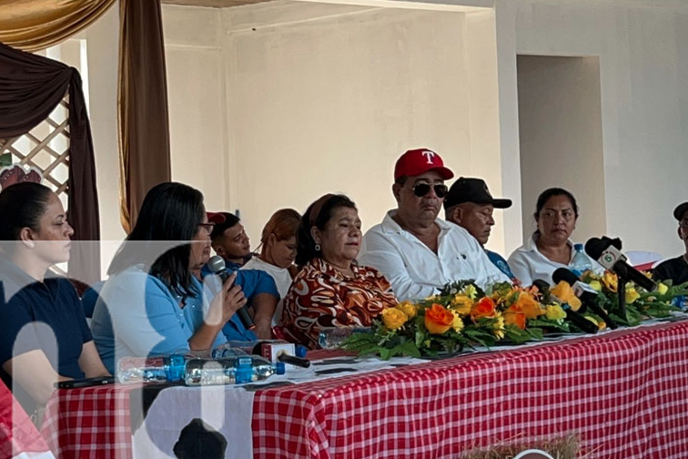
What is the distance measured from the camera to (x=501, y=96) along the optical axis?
917 centimetres

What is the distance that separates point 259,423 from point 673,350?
1.56 meters

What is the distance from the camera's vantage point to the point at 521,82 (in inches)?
425

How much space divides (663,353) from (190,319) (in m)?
1.26

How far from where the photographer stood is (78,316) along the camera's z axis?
128 inches

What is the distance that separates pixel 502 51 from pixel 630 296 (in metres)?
5.18

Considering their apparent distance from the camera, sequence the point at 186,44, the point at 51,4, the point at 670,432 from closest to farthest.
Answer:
1. the point at 670,432
2. the point at 51,4
3. the point at 186,44

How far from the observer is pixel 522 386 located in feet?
11.1

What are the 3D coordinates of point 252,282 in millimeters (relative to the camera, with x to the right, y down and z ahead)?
(-294, 171, 4625)

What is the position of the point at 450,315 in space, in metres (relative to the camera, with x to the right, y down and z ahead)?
(0.24, 0.20, 3.37)

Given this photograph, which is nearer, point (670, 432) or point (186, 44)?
point (670, 432)

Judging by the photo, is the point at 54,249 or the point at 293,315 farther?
the point at 293,315

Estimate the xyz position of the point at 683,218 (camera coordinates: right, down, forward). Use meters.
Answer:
(1.35, -0.05, 5.86)

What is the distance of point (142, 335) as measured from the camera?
3.52 meters

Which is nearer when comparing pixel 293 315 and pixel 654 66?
pixel 293 315

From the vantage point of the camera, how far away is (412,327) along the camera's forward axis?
11.3 ft

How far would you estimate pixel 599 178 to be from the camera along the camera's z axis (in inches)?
401

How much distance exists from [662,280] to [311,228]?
1344 mm

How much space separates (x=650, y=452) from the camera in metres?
3.84

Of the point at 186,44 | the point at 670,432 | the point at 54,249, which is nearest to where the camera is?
the point at 54,249

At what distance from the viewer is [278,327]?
4.49 m

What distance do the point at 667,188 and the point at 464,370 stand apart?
757 cm

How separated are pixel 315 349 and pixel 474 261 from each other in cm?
128
